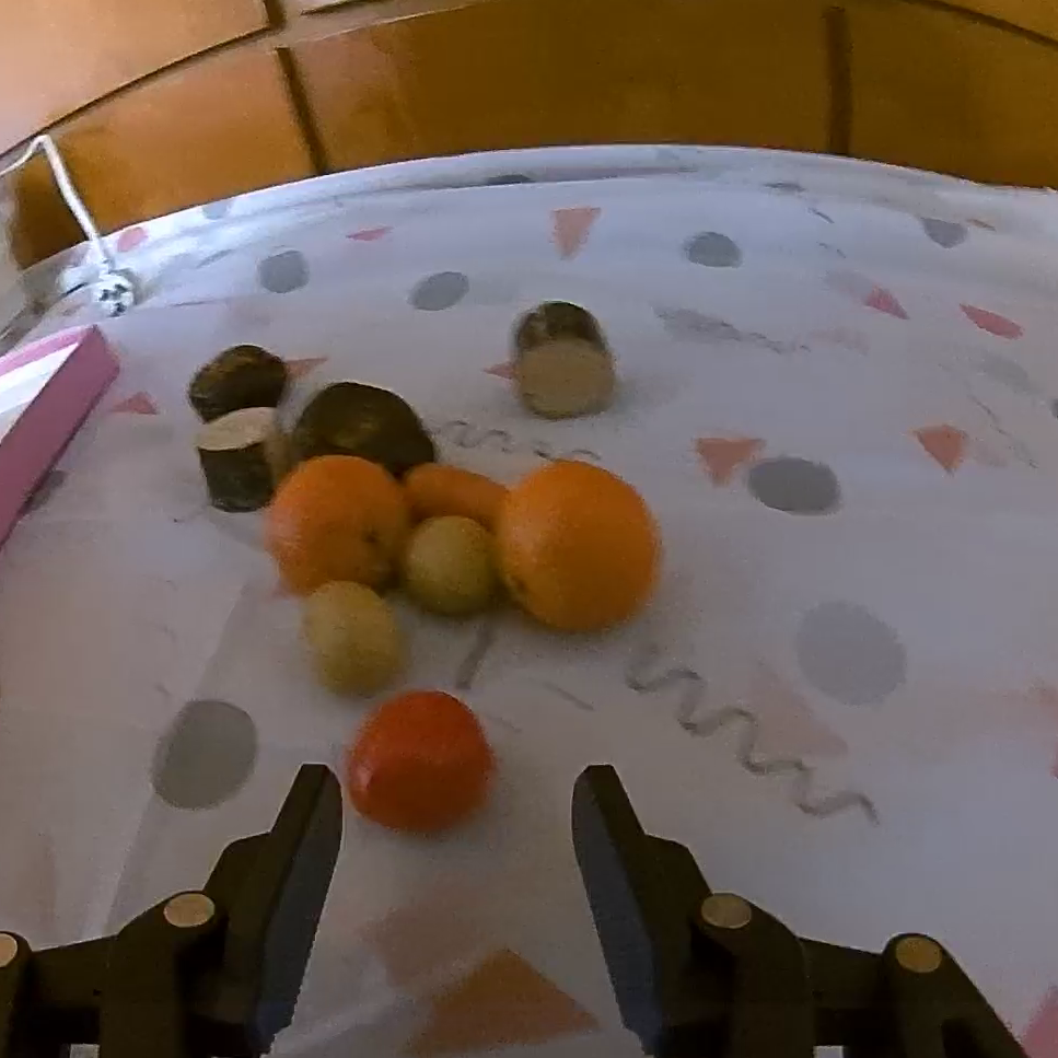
Is pulling the small pale yellow fruit seen at 350,625 to the right in the photo a way to move it away from the orange seen at 576,542?
No.
If the arm must approach the small pale yellow fruit seen at 350,625 from the side without crossing over the orange seen at 576,542 in the image, should it come from the left or right?
Left.
